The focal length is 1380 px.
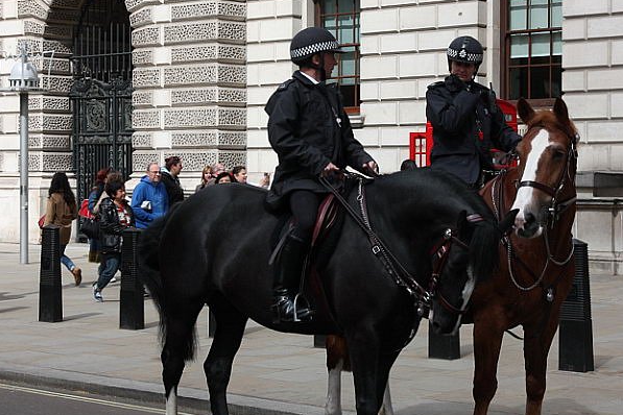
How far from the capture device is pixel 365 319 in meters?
7.32

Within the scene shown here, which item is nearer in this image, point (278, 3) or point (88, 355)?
point (88, 355)

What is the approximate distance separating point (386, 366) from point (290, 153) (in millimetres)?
1315

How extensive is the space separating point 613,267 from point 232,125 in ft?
27.8

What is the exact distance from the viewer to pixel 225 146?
2550cm

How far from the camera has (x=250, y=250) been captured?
26.3 feet

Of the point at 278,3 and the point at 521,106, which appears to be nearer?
the point at 521,106

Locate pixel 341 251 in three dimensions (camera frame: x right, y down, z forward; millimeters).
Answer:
(166, 242, 7526)

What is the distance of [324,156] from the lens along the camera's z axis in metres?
7.73

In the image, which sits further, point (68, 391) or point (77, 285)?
point (77, 285)

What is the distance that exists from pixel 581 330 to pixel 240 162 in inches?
597

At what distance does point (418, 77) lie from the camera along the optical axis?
908 inches

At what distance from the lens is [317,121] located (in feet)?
26.4

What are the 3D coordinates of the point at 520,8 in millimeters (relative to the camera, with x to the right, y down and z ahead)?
(3437, -3275, 22485)

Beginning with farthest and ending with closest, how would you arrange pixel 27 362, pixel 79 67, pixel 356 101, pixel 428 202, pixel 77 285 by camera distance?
1. pixel 79 67
2. pixel 356 101
3. pixel 77 285
4. pixel 27 362
5. pixel 428 202

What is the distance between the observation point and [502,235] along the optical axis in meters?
6.98

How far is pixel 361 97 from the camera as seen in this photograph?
23947 millimetres

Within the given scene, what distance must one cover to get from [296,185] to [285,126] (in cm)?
39

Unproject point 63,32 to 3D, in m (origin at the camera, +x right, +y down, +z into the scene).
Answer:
(-5.16, -3.64, 28.78)

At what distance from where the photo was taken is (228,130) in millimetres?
25556

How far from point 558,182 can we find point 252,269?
183 cm

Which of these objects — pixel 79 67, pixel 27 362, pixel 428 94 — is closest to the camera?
pixel 428 94

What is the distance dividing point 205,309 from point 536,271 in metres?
9.54
